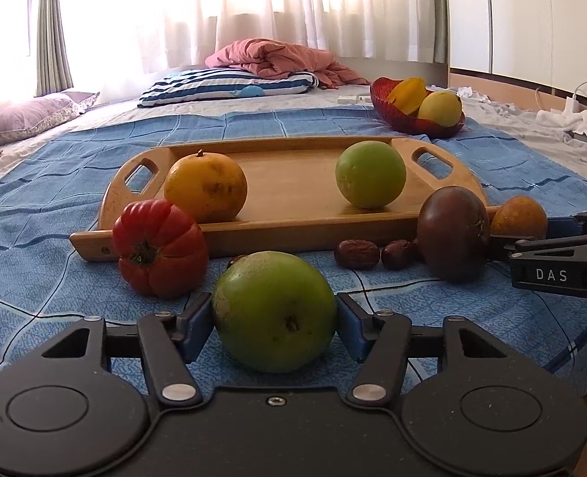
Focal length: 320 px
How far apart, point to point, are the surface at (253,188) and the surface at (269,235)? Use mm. Around 116 millimetres, point to point.
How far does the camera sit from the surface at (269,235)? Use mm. Estimated at 225 millimetres.
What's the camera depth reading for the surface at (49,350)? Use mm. About 67 millimetres from the camera.
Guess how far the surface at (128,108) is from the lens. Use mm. Roughly 1144 millimetres from the viewpoint.
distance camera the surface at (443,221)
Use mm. Depth: 187 millimetres.
